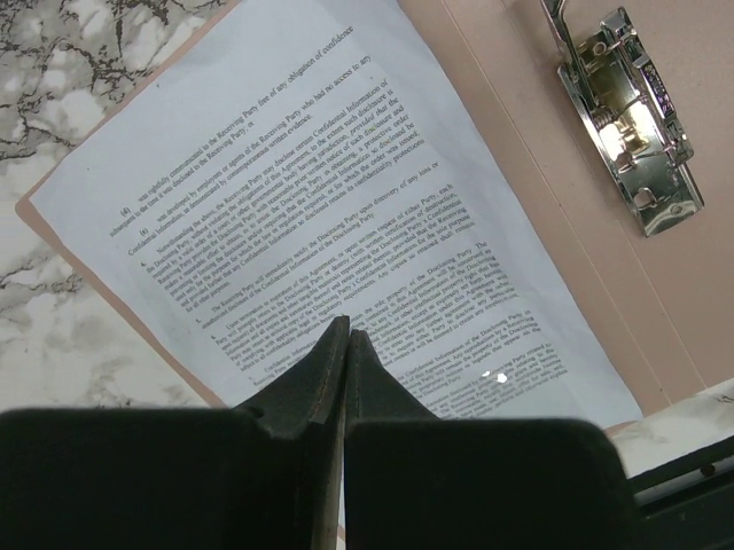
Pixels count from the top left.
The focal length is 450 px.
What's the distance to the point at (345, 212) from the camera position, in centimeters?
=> The point at (345, 212) sits about 23.0 centimeters away.
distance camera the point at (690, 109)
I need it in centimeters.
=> It's 20.2 centimeters away.
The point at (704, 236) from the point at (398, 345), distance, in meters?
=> About 0.166 meters, straight-line.
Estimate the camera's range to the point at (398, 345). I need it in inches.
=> 10.1 inches from the camera.
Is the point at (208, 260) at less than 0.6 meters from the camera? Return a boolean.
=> true
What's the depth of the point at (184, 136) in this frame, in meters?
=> 0.217 meters.
